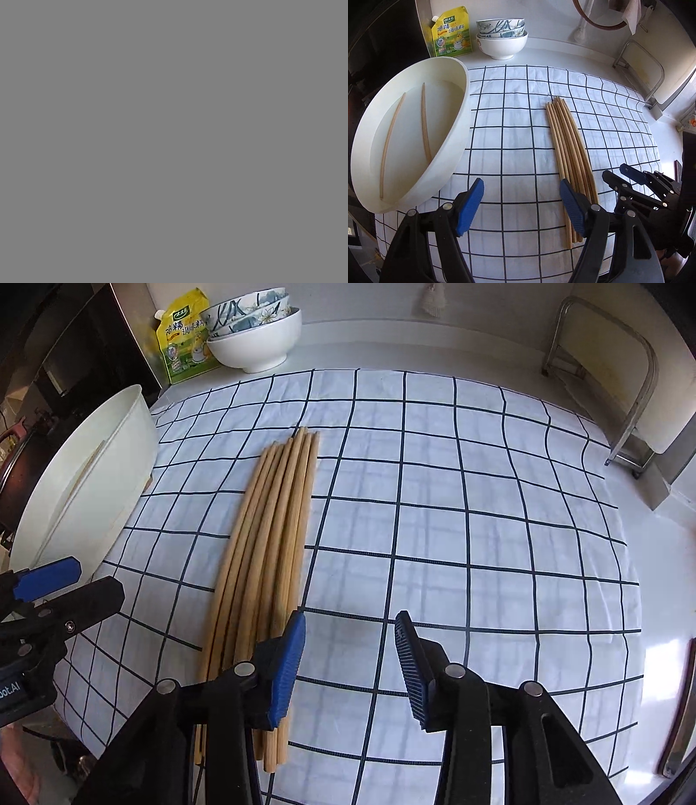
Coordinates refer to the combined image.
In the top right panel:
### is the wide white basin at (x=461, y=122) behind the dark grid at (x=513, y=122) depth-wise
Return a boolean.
false

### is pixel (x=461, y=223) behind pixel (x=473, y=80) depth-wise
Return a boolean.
false

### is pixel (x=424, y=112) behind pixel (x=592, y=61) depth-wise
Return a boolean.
false

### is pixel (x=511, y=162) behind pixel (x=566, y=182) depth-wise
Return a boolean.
true

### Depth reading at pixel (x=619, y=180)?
5 inches

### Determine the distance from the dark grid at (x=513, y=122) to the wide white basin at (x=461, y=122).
4 inches

